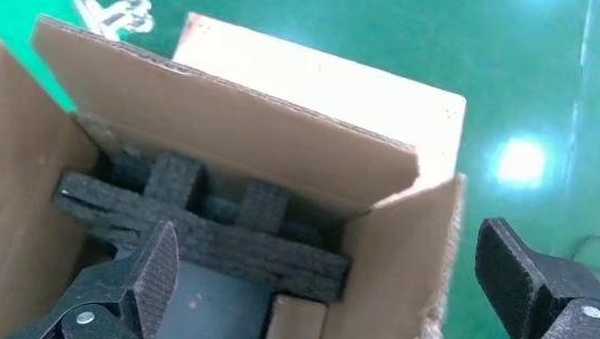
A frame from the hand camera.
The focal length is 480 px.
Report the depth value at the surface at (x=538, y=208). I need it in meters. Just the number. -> 0.457
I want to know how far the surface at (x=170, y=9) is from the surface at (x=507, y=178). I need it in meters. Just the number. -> 0.357
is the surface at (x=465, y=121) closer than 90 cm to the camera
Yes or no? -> yes
